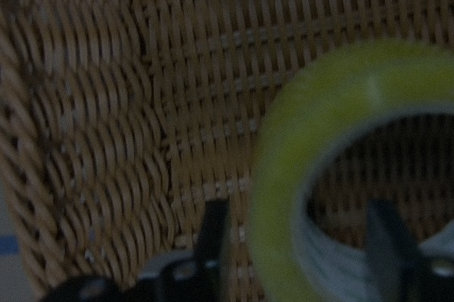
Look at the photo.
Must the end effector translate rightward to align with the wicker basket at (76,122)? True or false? false
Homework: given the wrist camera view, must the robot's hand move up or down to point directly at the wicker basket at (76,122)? For the jaws to point directly at the wicker basket at (76,122), the camera frame direction is up.
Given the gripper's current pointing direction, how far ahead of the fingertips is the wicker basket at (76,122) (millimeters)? Counting only the direction the gripper points, the wicker basket at (76,122) is ahead of the jaw tips by 20 mm.
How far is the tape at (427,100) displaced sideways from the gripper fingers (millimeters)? Compared with the fingertips, the tape at (427,100) sits off to the side by 36 mm to the right.
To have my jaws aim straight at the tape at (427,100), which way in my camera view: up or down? To face the tape at (427,100) head-on, the arm should shift in its camera frame up.
